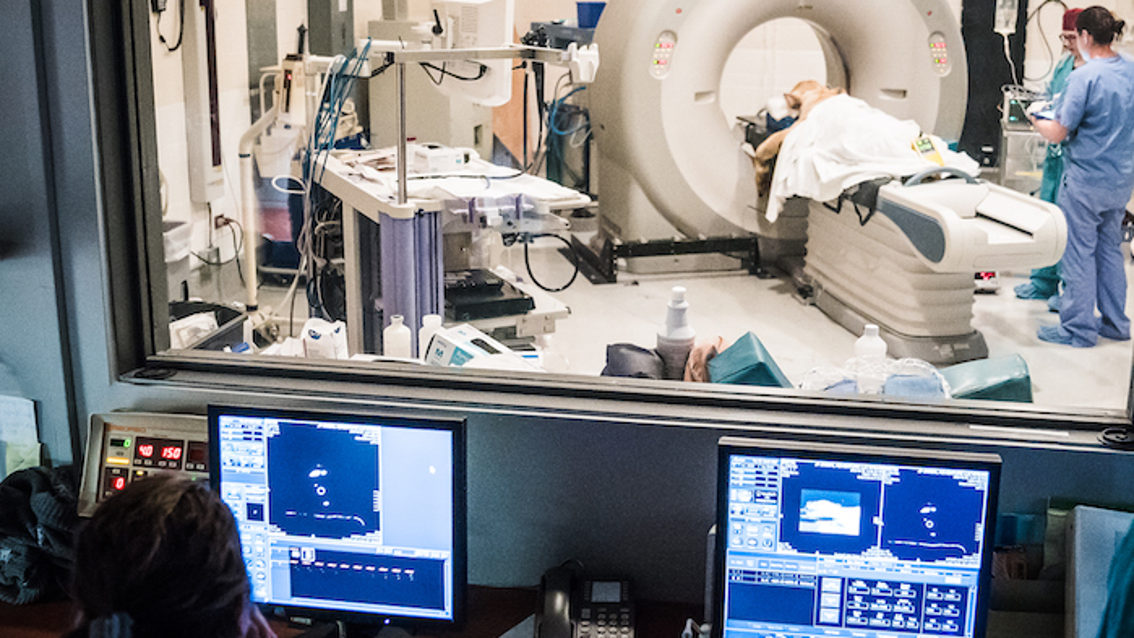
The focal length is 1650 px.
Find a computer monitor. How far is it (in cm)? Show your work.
Pixel: (855, 549)
Endpoints: (719, 531), (988, 567)
Size in pixels = √((988 − 719)² + (567 − 531)²) = 271 px
Physical size ≈ 45.7 cm
Depth = focal length × physical size ÷ size in pixels = 1650 × 45.7 ÷ 271 = 278.2 cm
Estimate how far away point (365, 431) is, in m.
2.833
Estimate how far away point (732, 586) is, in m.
2.810
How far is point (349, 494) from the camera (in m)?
2.857
